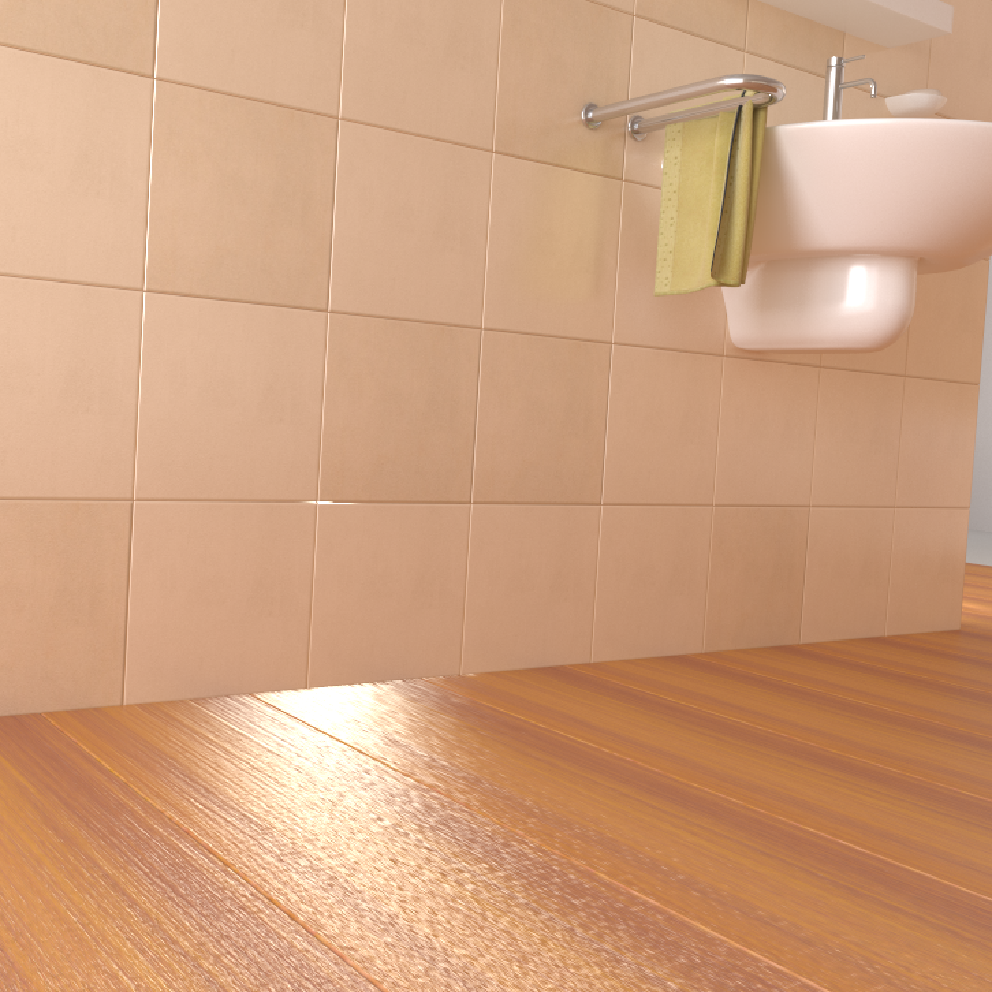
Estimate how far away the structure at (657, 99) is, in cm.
183.4
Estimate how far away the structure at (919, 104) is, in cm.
235.7
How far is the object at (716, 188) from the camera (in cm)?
186.9
